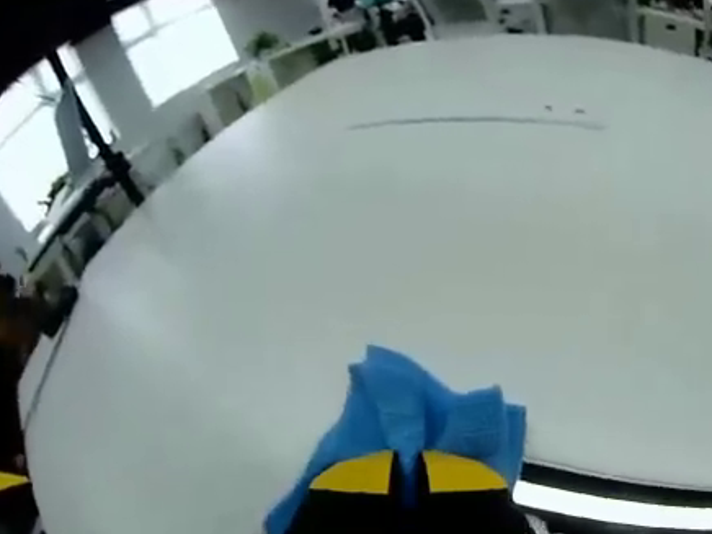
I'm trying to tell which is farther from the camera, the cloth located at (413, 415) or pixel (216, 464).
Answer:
pixel (216, 464)
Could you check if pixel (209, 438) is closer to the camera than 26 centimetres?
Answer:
Yes
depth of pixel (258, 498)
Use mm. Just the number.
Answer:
134
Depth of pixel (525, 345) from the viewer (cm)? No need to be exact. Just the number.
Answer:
14
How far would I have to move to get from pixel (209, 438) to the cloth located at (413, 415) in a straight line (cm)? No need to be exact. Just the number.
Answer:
13
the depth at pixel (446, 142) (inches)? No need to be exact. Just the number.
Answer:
12
